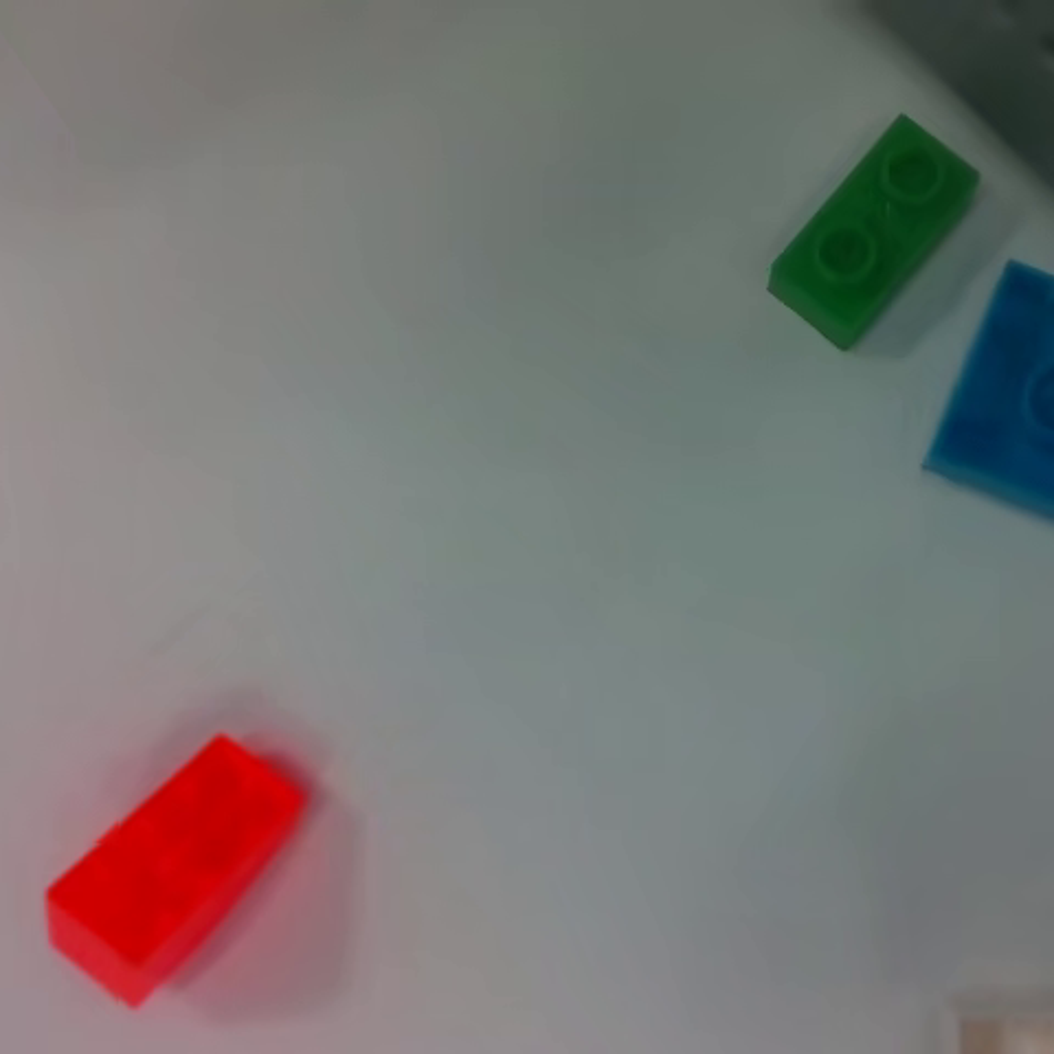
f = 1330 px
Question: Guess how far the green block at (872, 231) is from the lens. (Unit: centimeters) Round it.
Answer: roughly 20 centimeters

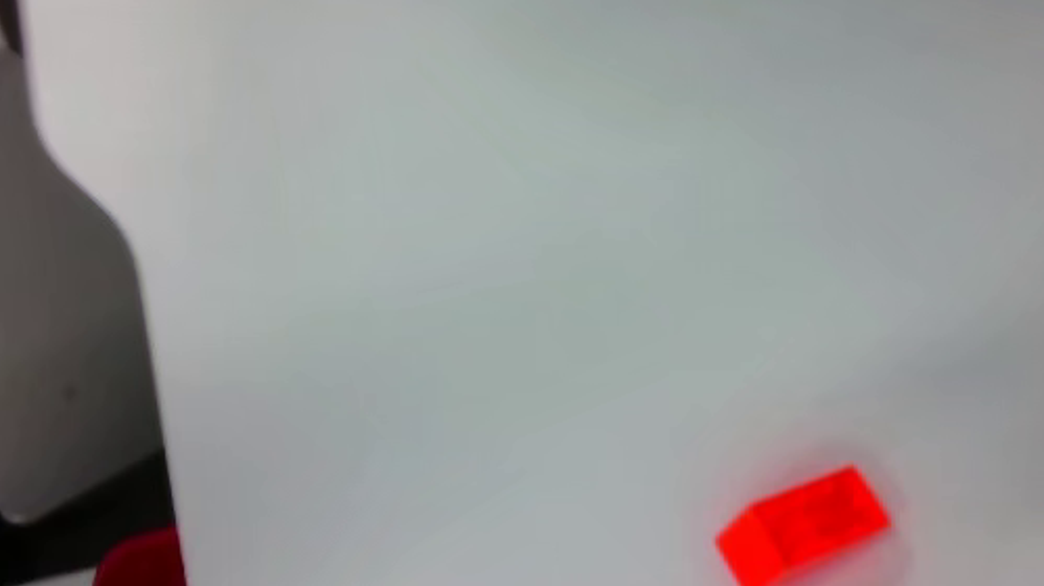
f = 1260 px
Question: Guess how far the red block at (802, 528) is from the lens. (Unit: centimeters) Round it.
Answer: roughly 27 centimeters

